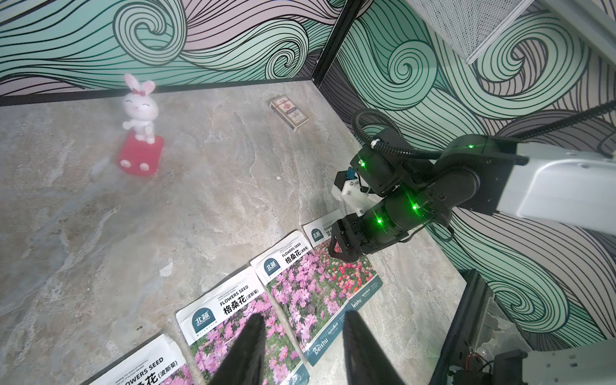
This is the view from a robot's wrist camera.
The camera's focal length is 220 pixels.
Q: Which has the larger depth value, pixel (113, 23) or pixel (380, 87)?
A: pixel (380, 87)
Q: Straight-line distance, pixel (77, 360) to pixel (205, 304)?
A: 12.9 cm
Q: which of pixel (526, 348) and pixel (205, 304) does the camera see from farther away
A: pixel (526, 348)
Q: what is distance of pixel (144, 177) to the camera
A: 33.8 cm
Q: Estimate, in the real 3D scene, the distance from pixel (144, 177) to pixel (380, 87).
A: 60.3 cm
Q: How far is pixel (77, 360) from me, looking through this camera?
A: 22.8 cm
